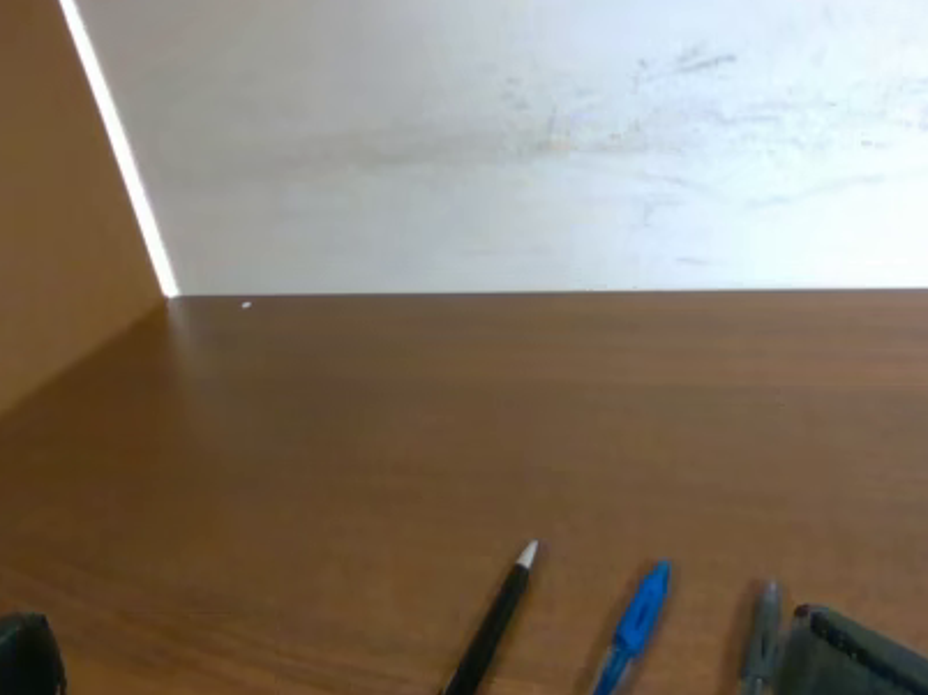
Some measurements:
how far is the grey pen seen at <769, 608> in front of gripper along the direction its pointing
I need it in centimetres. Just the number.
16.0

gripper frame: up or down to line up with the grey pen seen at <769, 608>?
down

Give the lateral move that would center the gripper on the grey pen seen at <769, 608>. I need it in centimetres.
right 14.0

